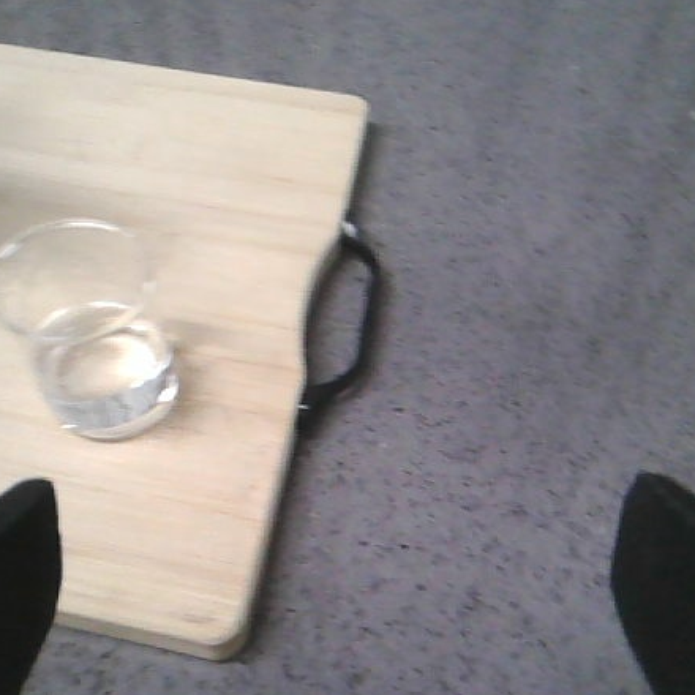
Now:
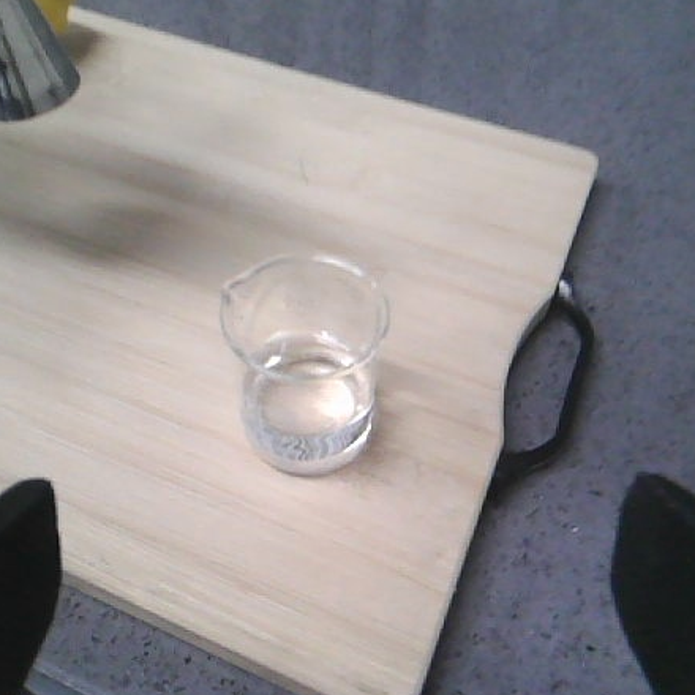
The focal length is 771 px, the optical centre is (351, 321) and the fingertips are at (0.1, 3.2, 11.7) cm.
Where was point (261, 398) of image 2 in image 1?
[59, 374]
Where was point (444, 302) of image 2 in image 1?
[237, 257]
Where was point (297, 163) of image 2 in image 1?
[74, 144]
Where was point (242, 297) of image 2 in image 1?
[7, 274]
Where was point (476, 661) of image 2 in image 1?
[303, 578]
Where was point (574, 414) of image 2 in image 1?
[372, 342]
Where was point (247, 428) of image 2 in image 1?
[52, 406]
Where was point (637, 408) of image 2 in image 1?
[428, 327]
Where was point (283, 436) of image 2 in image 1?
[85, 404]
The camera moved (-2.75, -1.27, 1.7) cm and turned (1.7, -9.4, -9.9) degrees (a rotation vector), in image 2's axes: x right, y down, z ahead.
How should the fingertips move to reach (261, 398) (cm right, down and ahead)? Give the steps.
Same point in image 1: (59, 374)
Lens distortion: small
With the camera's turn undone = (59, 374) rotated by (-1.7, 9.4, 9.9) degrees = (189, 356)
Shift in x = 189 - 261 = -72 px
Pixels from centre = 189 - 351 = -162 px
Depth = (focal length × move right - pixels from centre × move ahead) / shift = (771 × (-2.75) - (-162) × 1.7) / (-72) = (-2120.25 - (-275.4)) / (-72) = -1844.85 / (-72) = 25.6 cm
Right of the camera = (x - centre x) × depth / focal length = (261 - 351) × 25.6 / 771 = -3.0 cm
Down from the camera = (y - centre y) × depth / focal length = (398 - 321) × 25.6 / 771 = 2.6 cm
Offset = (right, down, depth) - fingertips = (-3.0, 2.6, 25.6) - (0.1, 3.2, 11.7) = (-3.1, -0.6, 13.9) cm
Between the fingers? no
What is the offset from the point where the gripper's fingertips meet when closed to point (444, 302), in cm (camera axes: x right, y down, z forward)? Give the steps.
Same point in image 1: (237, 257)
Lens distortion: small
With the camera's turn undone = (237, 257) rotated by (-1.7, 9.4, 9.9) degrees = (374, 273)
Shift in x = 374 - 444 = -70 px
Pixels from centre = 374 - 351 = 23 px
Depth = (focal length × move right - pixels from centre × move ahead) / shift = (771 × (-2.75) - 23 × 1.7) / (-70) = (-2120.25 - 39.1) / (-70) = -2159.35 / (-70) = 30.8 cm
Right of the camera = (x - centre x) × depth / focal length = (444 - 351) × 30.8 / 771 = 3.7 cm
Down from the camera = (y - centre y) × depth / focal length = (302 - 321) × 30.8 / 771 = -0.8 cm
Offset = (right, down, depth) - fingertips = (3.7, -0.8, 30.8) - (0.1, 3.2, 11.7) = (3.6, -4.0, 19.1) cm
Between the fingers? no
